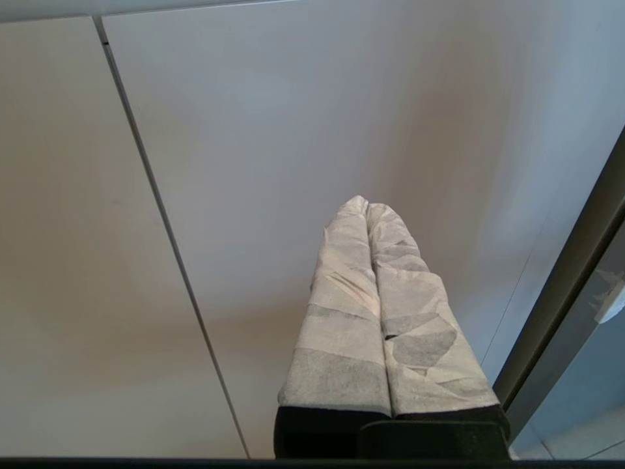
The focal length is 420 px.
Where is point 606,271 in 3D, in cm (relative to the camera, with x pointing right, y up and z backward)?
(44.3, -5.6, -62.2)

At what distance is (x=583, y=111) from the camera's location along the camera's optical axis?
458mm

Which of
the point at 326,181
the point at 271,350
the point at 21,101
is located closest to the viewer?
the point at 21,101

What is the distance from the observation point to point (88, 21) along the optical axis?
0.27m

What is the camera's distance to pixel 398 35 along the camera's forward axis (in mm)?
334

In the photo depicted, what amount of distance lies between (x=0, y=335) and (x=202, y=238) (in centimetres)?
20.3

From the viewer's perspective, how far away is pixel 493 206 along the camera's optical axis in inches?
20.17

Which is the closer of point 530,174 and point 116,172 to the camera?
point 116,172

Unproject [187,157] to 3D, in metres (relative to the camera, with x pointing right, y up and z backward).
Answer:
(-0.098, 0.061, -0.343)

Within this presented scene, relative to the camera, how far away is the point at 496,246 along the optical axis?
57.1 centimetres

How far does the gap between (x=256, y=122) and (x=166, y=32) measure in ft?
0.29

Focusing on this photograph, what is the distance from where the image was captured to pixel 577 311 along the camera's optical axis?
0.69 meters

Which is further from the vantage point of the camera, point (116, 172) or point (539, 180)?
point (539, 180)

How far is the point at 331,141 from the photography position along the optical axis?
0.38 meters

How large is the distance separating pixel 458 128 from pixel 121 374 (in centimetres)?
45.1

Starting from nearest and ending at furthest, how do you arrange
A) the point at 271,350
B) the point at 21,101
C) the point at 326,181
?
the point at 21,101, the point at 326,181, the point at 271,350

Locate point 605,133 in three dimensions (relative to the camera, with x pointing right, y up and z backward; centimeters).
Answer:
(35.2, 12.2, -49.8)

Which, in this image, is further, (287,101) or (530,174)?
(530,174)

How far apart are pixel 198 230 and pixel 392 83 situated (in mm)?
214

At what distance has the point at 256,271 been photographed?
1.477 ft

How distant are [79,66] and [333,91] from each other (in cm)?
17.9

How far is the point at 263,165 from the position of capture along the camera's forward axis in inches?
14.56

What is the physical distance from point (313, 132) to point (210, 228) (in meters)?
0.13
